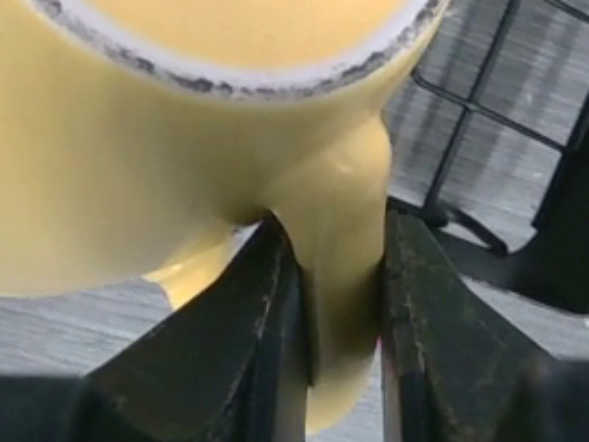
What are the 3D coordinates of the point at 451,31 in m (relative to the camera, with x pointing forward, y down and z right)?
(0.270, -0.056, 0.047)

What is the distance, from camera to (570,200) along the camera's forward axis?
0.806ft

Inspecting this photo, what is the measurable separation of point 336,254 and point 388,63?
29 mm

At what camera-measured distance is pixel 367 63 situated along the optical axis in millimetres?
98

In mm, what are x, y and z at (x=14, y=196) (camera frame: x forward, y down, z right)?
(107, -3, -31)

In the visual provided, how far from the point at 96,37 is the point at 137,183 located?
21 millimetres

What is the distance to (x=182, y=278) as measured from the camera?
133mm

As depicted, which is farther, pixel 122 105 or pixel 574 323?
pixel 574 323

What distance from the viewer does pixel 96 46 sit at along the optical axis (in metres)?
0.09

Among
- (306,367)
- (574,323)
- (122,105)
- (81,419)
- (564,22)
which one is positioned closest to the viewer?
(81,419)

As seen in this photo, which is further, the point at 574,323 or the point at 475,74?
the point at 574,323

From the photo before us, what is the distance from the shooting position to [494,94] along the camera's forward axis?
27.8 centimetres

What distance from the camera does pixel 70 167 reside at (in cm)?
10.1

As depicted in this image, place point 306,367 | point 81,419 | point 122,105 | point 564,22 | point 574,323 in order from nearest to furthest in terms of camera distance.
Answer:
point 81,419 < point 122,105 < point 306,367 < point 564,22 < point 574,323

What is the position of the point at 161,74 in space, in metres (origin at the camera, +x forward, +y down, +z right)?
(0.091, -0.014, -0.013)

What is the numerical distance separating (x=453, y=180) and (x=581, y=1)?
0.07 m

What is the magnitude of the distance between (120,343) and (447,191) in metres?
0.11

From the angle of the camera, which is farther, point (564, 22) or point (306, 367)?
point (564, 22)

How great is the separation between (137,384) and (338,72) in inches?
1.45

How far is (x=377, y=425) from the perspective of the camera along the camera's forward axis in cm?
30.0

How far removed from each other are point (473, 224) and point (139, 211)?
19.0cm

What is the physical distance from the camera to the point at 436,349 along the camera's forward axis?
91mm

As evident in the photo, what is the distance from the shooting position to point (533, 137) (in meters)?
0.28
